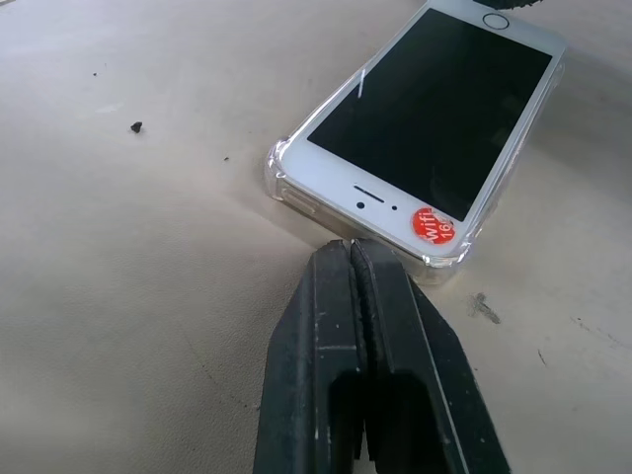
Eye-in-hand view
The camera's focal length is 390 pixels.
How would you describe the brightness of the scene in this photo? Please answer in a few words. Fairly bright, with soft shadows
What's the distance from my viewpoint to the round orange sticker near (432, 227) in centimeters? roughly 10.2 cm
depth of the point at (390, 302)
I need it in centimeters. roughly 8.0 cm
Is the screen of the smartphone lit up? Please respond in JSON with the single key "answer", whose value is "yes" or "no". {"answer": "no"}
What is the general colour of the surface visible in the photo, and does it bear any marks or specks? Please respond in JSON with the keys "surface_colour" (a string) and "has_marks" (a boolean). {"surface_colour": "light grey-beige", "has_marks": true}
